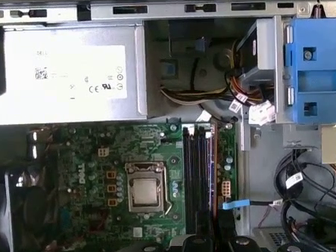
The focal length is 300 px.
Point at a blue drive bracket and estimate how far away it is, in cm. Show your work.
Location: (314, 70)
Edges: (315, 19), (315, 123)
Span in the image = 123 - 19 = 104 px
Actual span ≈ 8.1 cm
Distance from the camera = focal length × actual span / span in the image = 300 × 8.1 / 104 = 23.4 cm
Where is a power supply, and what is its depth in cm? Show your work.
Location: (62, 80)
Edges: (5, 77), (136, 72)
Span in the image = √((136 - 5)² + (77 - 72)²) = 131 px
Actual span ≈ 10.8 cm
Distance from the camera = focal length × actual span / span in the image = 300 × 10.8 / 131 = 24.7 cm
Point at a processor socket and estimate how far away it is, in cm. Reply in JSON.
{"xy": [145, 191], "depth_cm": 39.0}
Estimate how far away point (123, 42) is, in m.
0.242
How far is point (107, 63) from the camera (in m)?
0.243
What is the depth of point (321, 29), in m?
0.231
